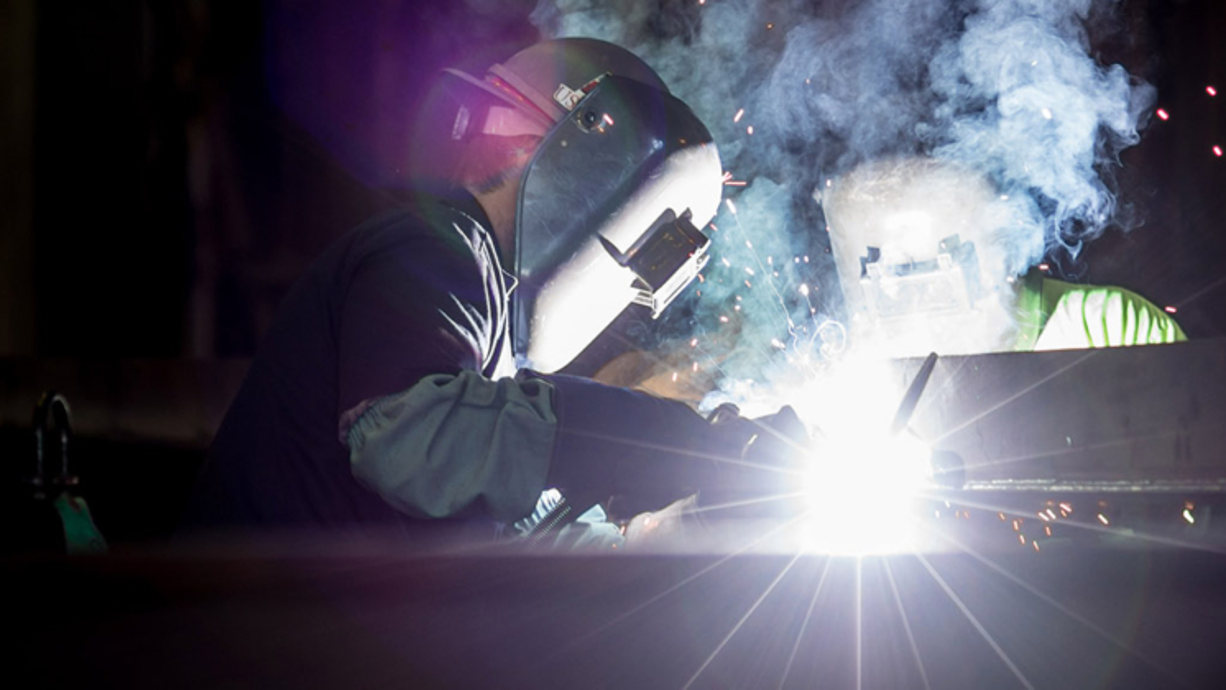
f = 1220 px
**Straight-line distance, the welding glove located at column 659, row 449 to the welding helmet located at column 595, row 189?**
around 0.44 m

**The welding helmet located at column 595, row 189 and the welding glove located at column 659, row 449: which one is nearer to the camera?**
the welding glove

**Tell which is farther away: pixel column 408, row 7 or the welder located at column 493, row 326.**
pixel column 408, row 7

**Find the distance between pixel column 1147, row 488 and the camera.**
around 1.41 m

